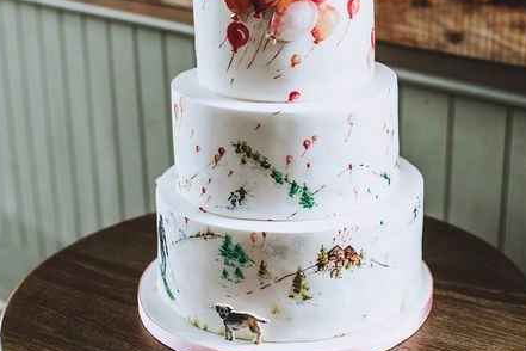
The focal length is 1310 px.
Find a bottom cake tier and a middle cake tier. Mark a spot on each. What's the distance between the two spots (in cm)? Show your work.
Bottom cake tier: pixel (295, 270), depth ≈ 131.7 cm
Middle cake tier: pixel (284, 151), depth ≈ 132.2 cm
Gap in the image plane ≈ 12.0 cm
Depth gap = 132.2 − 131.7 = 0.5 cm
Straight-line distance = √(gap in the image plane² + depth gap²) = √(12.0² + 0.5²) = 12.0 cm
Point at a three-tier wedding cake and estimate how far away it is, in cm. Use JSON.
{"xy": [286, 174], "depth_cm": 132.6}
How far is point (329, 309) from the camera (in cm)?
133.6
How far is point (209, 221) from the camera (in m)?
1.333
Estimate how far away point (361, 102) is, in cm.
133.8
